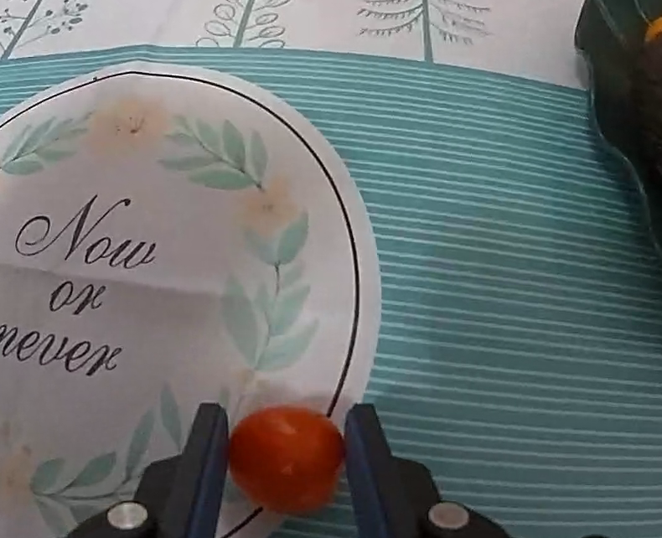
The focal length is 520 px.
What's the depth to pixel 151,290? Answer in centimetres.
15.6

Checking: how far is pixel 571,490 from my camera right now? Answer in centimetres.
13.0

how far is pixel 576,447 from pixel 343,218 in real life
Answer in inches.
4.1

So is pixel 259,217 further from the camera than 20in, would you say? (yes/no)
No.

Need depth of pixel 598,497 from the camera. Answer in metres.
0.128

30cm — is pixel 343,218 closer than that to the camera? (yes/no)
Yes.

